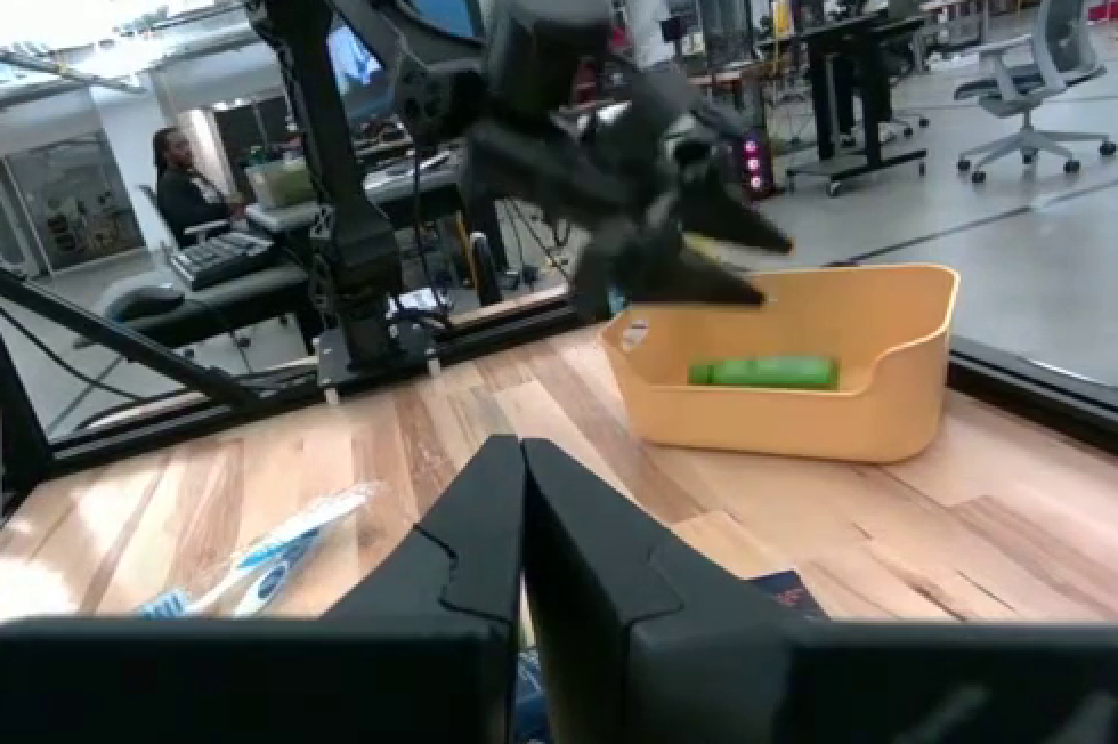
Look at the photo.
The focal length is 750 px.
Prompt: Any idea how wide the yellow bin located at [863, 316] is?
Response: Roughly 18.8 cm.

